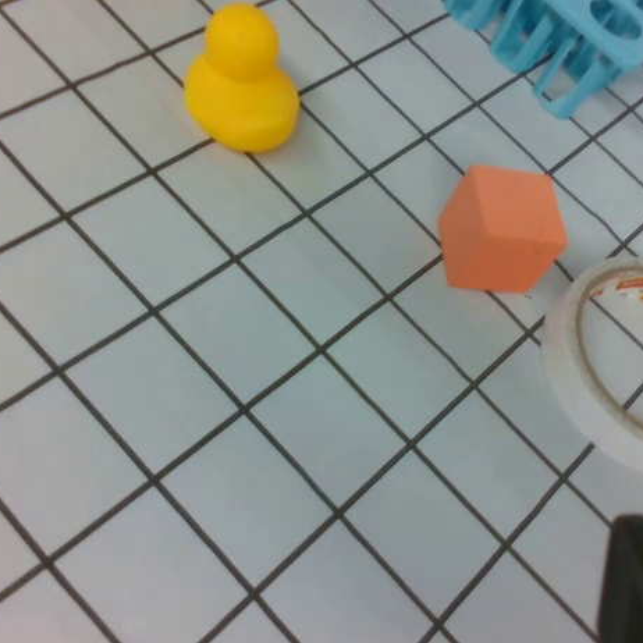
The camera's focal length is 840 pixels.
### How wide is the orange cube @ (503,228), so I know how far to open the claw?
5.6 centimetres

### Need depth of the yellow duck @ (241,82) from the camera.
33.4 centimetres

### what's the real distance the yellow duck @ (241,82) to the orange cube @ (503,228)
11.8 centimetres

